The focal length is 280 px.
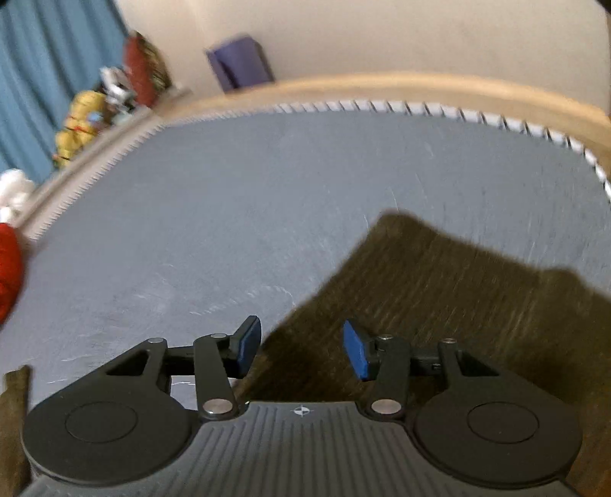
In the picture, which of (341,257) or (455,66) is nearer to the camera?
(341,257)

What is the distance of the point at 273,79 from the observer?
38.91 inches

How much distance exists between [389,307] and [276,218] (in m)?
0.16

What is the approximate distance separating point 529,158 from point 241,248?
0.33 m

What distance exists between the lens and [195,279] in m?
0.26

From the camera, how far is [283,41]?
32.50 inches

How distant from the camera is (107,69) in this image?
3.383 feet

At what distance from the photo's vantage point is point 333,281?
0.689 ft

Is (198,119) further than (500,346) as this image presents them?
Yes

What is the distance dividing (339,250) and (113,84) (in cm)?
157.8

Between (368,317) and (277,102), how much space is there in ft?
1.85

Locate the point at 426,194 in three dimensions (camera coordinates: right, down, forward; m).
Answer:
(0.113, -0.057, 0.243)

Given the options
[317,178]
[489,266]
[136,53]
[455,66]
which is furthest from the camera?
[136,53]

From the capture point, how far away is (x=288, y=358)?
16.1 cm

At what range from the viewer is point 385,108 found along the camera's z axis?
16.23 inches

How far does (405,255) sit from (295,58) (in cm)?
97.7

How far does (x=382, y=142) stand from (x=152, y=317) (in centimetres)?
33.3

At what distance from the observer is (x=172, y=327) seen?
22.9cm

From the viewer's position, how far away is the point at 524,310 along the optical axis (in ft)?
0.46

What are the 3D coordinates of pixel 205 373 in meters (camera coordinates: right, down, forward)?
(-0.027, 0.032, 0.071)

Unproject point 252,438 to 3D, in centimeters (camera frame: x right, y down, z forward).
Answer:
(-1.0, 3.6, 4.7)

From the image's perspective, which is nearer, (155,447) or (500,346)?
(155,447)

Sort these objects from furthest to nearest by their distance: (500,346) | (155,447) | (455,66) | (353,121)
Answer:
(455,66) → (353,121) → (500,346) → (155,447)
